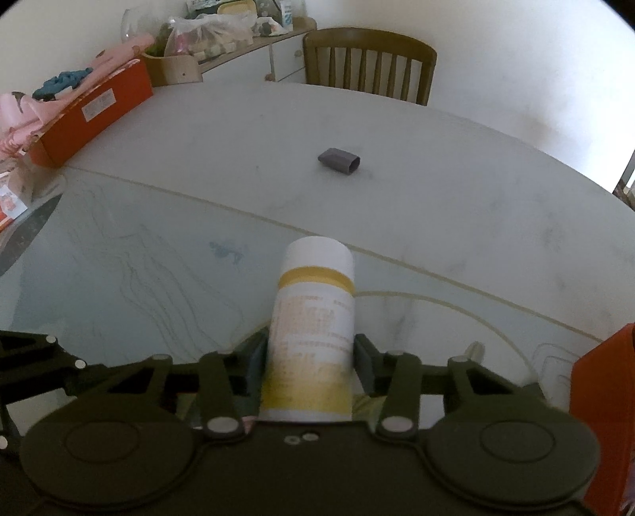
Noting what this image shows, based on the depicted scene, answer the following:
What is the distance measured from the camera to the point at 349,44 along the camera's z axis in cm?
76.9

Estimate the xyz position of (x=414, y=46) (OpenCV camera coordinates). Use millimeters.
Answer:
(316, -691, 669)

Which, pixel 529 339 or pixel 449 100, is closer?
pixel 529 339

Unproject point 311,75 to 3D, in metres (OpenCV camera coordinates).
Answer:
(0.002, -0.702, 0.890)

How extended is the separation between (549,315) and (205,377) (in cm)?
23.8

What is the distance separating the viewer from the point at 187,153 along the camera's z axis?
0.322 metres

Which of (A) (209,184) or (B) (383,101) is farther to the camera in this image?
(B) (383,101)

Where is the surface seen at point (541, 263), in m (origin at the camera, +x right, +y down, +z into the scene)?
(0.204, -0.007, 0.202)

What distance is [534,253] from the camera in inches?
8.21

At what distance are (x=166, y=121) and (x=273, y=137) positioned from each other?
22.1 centimetres

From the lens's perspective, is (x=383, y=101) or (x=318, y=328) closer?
(x=318, y=328)

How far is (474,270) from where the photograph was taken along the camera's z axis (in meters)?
0.203

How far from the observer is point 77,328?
0.191m

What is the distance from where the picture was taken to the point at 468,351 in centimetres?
16.8

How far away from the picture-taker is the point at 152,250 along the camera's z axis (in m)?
0.233

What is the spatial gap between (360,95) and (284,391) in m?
0.430

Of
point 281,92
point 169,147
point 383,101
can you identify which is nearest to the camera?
point 169,147

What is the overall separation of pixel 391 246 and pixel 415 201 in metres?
0.061

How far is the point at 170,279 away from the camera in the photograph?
0.214m

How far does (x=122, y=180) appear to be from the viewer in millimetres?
309

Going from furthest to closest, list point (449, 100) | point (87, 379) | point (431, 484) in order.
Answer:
point (449, 100), point (87, 379), point (431, 484)

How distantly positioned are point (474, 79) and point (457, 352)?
99.5 centimetres

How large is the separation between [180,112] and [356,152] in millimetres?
323
